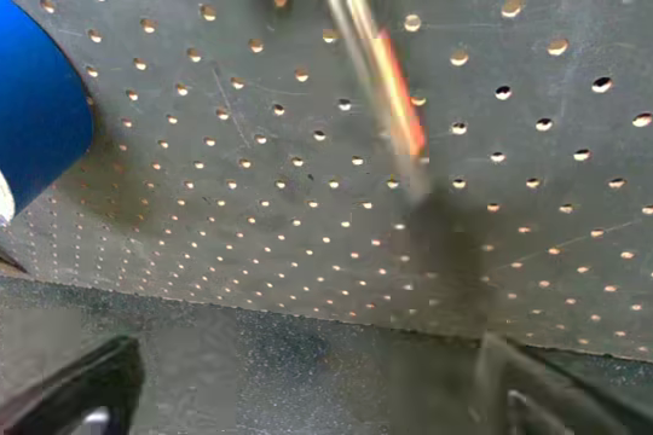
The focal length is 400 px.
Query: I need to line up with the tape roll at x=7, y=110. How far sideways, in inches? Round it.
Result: 5 in to the left.
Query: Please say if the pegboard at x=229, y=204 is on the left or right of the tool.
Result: Left.
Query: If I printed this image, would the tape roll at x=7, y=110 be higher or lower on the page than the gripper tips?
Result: Higher.
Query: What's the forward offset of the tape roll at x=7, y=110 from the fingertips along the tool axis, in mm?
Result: 83 mm.
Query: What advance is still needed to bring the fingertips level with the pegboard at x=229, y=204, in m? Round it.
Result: 0.12 m.
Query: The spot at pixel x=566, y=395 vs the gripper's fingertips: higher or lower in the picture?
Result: Lower.
